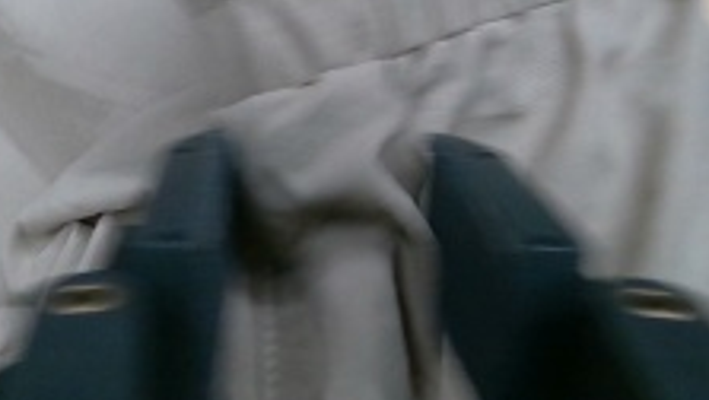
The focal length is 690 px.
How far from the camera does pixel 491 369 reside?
8.4 cm

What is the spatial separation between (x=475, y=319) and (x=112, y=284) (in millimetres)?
44

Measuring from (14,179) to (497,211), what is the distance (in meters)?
0.133

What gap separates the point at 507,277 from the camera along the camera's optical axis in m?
0.079

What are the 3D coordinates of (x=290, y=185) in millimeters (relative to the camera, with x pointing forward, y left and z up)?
(119, 11, 3)

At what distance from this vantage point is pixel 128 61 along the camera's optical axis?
171 mm

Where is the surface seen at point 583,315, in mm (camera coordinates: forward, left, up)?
(77, -24, -12)

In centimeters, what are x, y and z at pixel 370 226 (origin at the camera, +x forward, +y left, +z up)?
(12.1, -0.2, -0.5)

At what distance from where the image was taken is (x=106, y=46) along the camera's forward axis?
6.77 inches

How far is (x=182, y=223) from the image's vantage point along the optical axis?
7.9cm

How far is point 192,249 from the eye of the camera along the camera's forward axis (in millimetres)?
75

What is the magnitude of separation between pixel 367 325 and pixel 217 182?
0.037 m

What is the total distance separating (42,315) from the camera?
0.213 feet

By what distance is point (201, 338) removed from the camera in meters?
0.077

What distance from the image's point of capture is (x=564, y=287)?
79 millimetres
